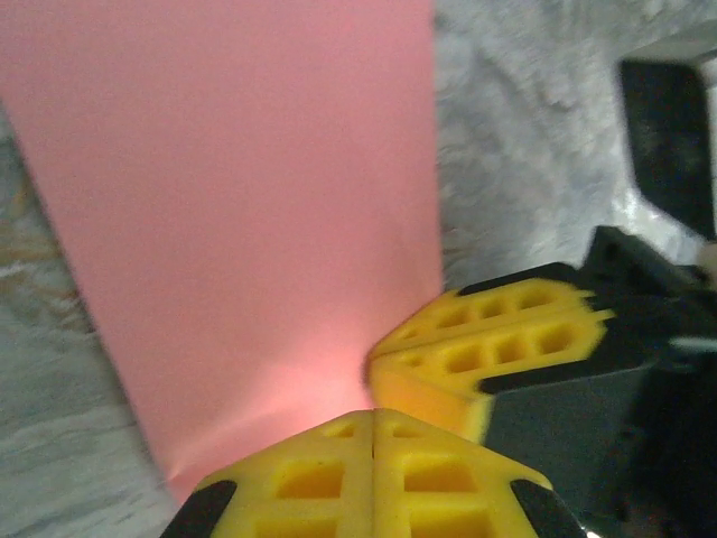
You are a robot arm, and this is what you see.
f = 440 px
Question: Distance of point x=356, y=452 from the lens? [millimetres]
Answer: 71 millimetres.

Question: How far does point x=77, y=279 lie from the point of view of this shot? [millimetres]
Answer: 72 millimetres.

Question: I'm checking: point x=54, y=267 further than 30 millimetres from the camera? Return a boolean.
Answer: True

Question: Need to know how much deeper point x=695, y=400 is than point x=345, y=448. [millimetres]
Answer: 31 millimetres.

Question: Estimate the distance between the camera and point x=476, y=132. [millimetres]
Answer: 144 millimetres.

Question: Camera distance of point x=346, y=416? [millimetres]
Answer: 85 millimetres.

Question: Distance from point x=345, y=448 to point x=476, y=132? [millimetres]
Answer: 111 millimetres.

